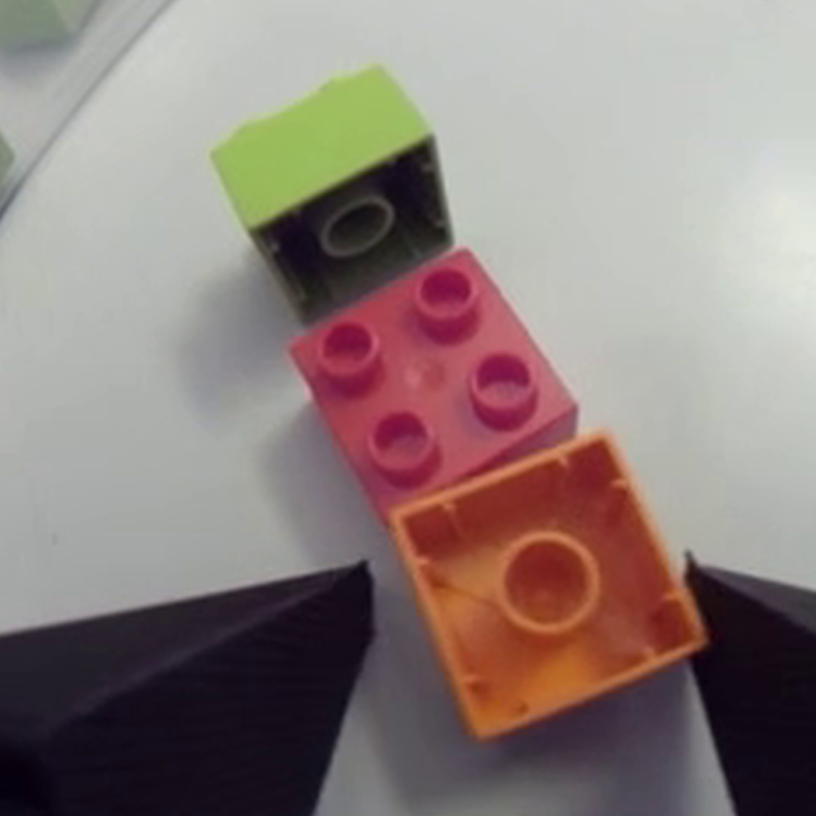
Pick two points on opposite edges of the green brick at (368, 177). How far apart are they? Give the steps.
Real size ≈ 3.2 cm
Edges: (249, 237), (437, 143)
Apparent size = √((437 - 249)² + (237 - 143)²) = 210 px
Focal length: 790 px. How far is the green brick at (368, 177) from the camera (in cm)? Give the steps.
Distance = focal length · real size / apparent size = 790 · 3.2 / 210 = 12.0 cm
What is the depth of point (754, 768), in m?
0.077
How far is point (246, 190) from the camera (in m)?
0.112
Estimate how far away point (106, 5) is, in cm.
17.6
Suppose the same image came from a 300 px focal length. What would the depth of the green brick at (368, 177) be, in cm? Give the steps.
Distance = focal length · real size / apparent size = 300 · 3.2 / 210 = 4.6 cm
